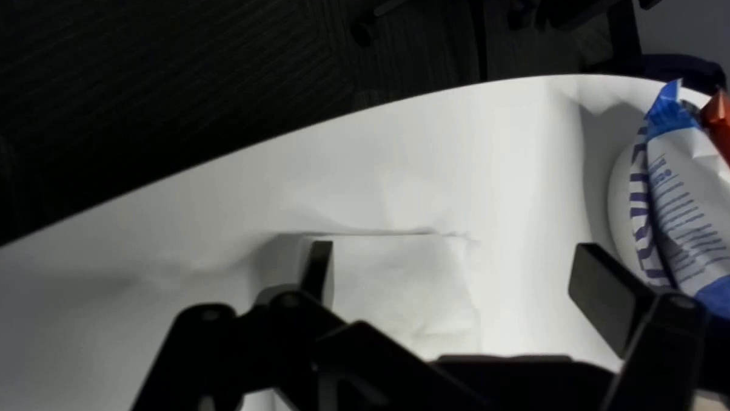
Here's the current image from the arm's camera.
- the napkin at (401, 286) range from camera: 19.5 cm
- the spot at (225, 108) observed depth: 88.8 cm
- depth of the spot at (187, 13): 86.6 cm
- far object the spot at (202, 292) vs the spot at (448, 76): the spot at (448, 76)
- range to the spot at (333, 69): 103.3 cm
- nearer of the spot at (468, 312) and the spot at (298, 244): the spot at (298, 244)
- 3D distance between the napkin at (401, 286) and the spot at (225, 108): 78.6 cm
